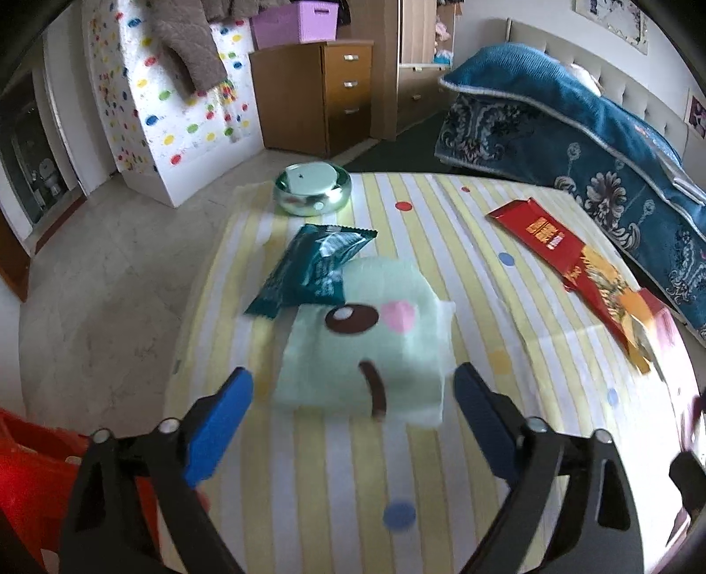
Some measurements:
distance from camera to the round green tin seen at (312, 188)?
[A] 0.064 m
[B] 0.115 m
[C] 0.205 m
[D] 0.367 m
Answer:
[C] 0.205 m
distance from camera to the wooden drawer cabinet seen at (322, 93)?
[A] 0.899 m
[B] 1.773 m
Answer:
[A] 0.899 m
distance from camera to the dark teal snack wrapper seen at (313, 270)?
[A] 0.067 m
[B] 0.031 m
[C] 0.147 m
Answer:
[C] 0.147 m
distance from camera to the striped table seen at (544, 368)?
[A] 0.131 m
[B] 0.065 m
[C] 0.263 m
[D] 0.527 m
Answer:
[A] 0.131 m
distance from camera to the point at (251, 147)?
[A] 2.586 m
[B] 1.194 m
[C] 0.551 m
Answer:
[B] 1.194 m
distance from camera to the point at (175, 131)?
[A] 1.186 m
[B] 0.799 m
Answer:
[B] 0.799 m
